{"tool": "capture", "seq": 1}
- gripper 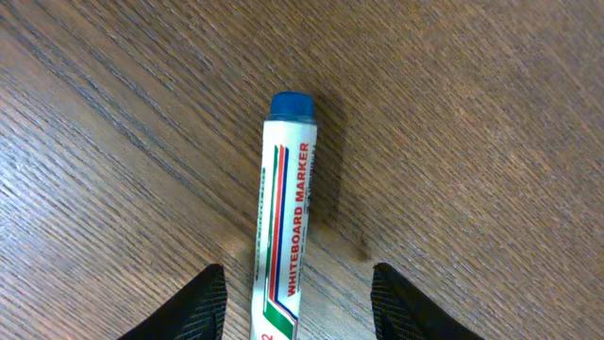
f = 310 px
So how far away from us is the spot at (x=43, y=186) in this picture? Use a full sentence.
The range from the camera to the spot at (x=43, y=186) is 9.5 centimeters.
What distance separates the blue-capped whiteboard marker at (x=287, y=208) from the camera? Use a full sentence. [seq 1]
The blue-capped whiteboard marker at (x=287, y=208) lies at roughly 8.7 centimeters from the camera.
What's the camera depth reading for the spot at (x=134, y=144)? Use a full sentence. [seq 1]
The spot at (x=134, y=144) appears at a camera distance of 9.7 centimeters.
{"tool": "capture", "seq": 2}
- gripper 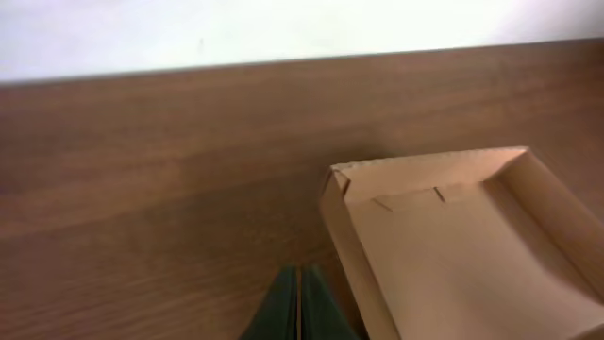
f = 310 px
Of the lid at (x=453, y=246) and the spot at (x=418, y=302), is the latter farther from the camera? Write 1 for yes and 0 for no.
0
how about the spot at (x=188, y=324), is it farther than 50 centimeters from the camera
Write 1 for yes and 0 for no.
0
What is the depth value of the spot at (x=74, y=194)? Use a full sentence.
The depth of the spot at (x=74, y=194) is 25.6 centimeters.
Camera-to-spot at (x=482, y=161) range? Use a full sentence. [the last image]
The spot at (x=482, y=161) is at a depth of 26.3 centimeters.
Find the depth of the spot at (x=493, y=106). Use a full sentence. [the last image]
The spot at (x=493, y=106) lies at roughly 45.8 centimeters from the camera.
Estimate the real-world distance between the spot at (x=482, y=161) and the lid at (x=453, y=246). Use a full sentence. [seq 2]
A string stretched from the spot at (x=482, y=161) to the lid at (x=453, y=246) would measure 8.1 centimeters.
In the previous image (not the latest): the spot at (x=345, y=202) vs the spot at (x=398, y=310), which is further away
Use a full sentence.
Of the spot at (x=345, y=202) and the spot at (x=398, y=310), the one farther from the camera is the spot at (x=345, y=202).
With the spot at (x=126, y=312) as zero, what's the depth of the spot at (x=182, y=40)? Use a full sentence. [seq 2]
Compared with the spot at (x=126, y=312), the spot at (x=182, y=40) is farther from the lens by 8.0 centimeters.
